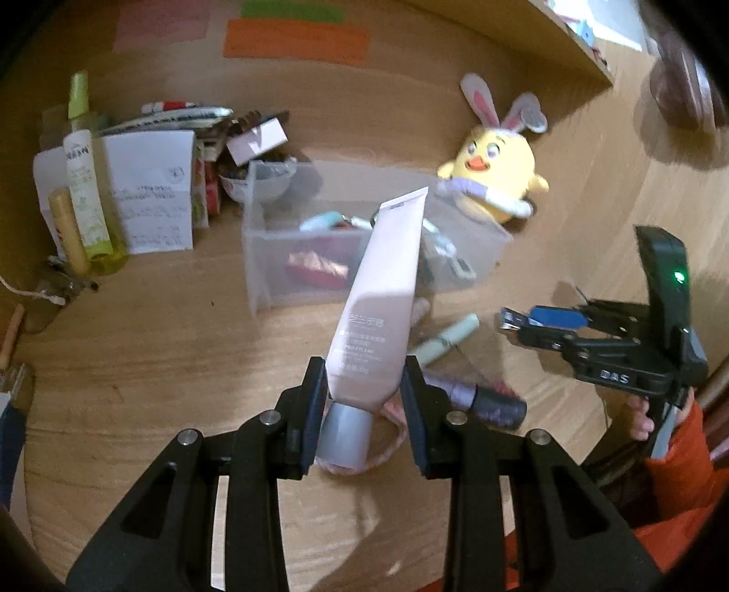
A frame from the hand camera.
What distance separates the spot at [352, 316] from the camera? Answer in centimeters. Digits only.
13.0

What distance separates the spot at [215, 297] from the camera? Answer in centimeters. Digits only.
22.5

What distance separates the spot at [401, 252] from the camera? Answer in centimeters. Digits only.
16.6

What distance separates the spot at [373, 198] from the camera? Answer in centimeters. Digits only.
35.5

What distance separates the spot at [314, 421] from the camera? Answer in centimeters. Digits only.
8.2

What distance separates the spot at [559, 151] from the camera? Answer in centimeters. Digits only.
35.8

